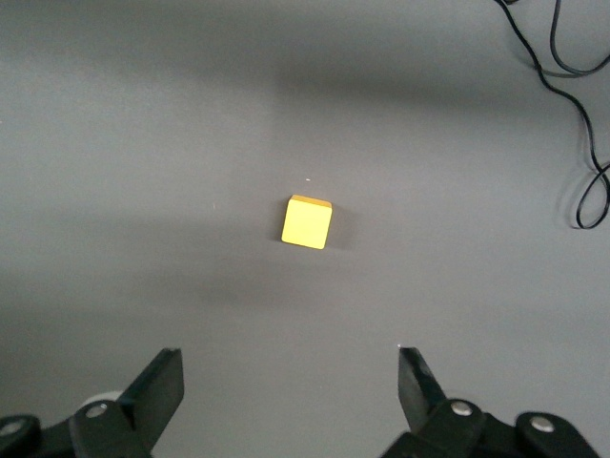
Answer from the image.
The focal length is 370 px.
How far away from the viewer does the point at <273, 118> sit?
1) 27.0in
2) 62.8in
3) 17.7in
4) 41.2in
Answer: 3)
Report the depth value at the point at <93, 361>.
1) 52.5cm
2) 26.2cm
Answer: 1)
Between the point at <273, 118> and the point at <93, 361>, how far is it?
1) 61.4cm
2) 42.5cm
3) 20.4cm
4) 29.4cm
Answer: 2)
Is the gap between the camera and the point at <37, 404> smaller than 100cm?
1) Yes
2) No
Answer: 1)
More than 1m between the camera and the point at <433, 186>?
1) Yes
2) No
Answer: 2)
